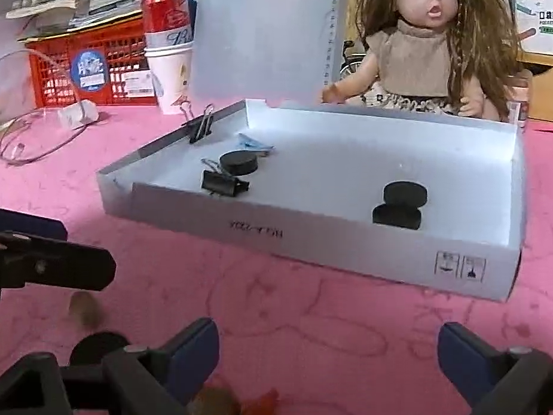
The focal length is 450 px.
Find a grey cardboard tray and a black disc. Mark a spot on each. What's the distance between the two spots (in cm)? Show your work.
Grey cardboard tray: at (312, 195), depth ~ 34.5 cm
Black disc: at (399, 192), depth ~ 33.6 cm
Difference in the image plane ~ 6.6 cm
Depth difference = 34.5 - 33.6 = 0.9 cm
Total distance = sqrt(difference in the image plane**2 + depth difference**2) = sqrt(6.6**2 + 0.9**2) = 6.7 cm
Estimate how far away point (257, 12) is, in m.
0.54
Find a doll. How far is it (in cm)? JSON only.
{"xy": [435, 28], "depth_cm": 44.2}
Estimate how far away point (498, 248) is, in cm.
21.6
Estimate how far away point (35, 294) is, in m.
0.24
